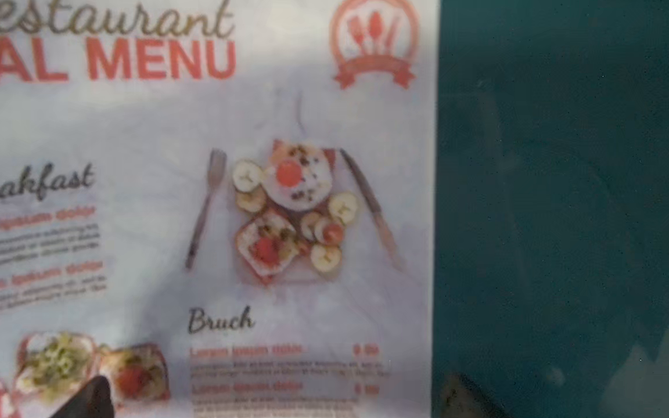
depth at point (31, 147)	82 mm
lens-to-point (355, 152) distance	96 mm
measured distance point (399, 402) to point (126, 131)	95 mm
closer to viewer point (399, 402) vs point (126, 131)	Point (126, 131)
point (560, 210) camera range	100 mm
